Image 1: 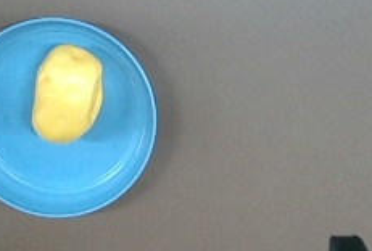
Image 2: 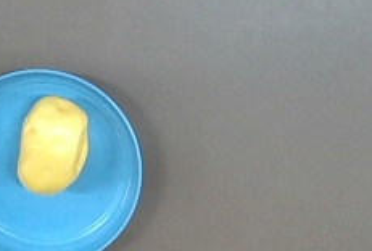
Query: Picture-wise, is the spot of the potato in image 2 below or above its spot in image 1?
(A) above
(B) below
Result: (B) below
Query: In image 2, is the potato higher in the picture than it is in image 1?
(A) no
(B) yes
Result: (A) no
